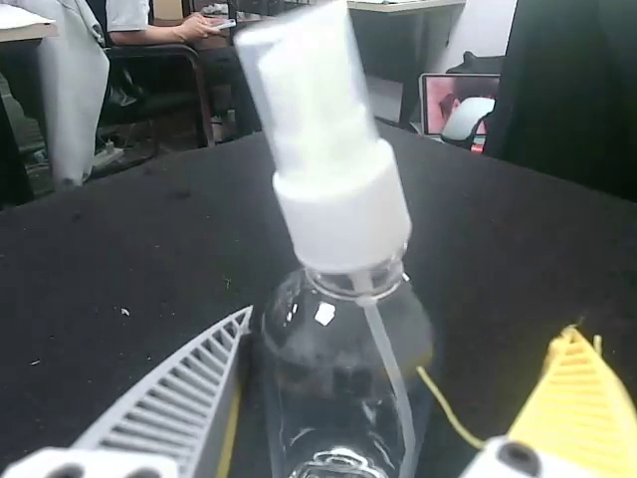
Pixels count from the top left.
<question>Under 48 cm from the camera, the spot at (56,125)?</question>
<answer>No.</answer>
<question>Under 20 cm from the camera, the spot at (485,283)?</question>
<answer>No.</answer>
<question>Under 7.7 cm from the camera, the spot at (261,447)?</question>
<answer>No.</answer>
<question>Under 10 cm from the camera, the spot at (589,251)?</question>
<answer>No.</answer>
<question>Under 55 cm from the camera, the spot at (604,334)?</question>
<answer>Yes.</answer>
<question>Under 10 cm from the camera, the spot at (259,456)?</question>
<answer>No.</answer>
